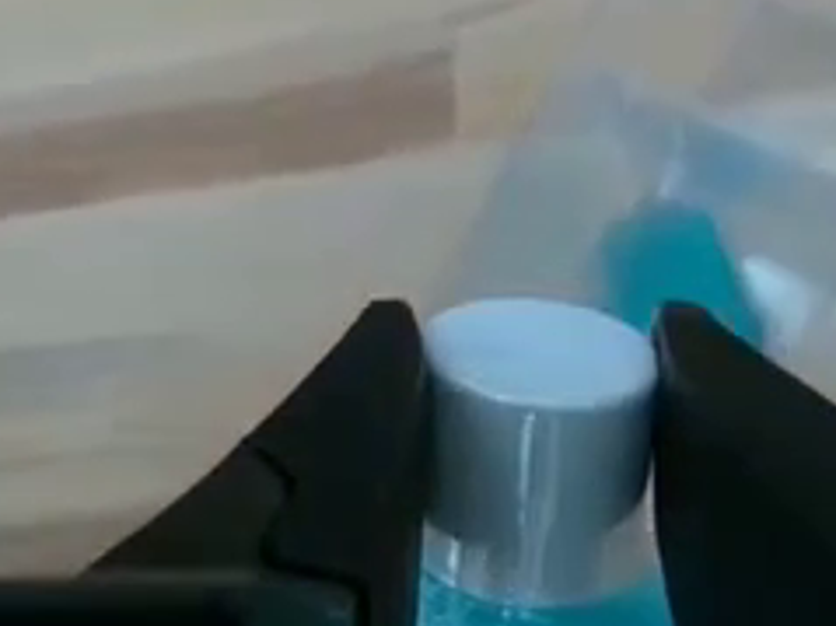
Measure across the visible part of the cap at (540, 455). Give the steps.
True size ≈ 2.6 cm
Opposite edges: (540, 302), (540, 599)
Size in the image = 599 − 302 = 297 px
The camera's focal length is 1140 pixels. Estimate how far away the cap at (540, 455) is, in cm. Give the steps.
Distance = focal length × true size / size in the image = 1140 × 2.6 / 297 = 10.0 cm
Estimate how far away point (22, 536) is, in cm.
33.8
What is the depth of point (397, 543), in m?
0.07
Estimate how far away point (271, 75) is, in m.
0.35
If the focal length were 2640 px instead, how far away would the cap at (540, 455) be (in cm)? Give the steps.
Distance = focal length × true size / size in the image = 2640 × 2.6 / 297 = 23.1 cm
